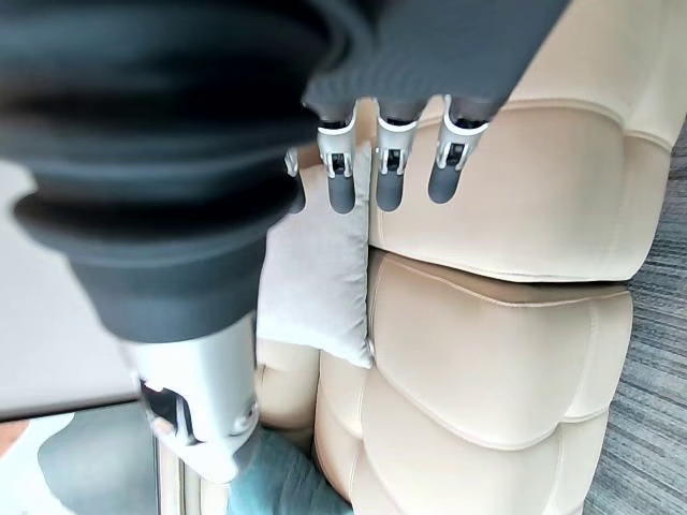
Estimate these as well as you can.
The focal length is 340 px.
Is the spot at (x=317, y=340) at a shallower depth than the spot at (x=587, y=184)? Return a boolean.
false
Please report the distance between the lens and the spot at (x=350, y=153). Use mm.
148 mm
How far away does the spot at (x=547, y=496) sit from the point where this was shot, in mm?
505 mm
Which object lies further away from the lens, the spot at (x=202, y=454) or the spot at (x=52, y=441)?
the spot at (x=52, y=441)
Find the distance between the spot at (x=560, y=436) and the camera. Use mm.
487 mm
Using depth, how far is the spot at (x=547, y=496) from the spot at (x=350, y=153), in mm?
616 mm
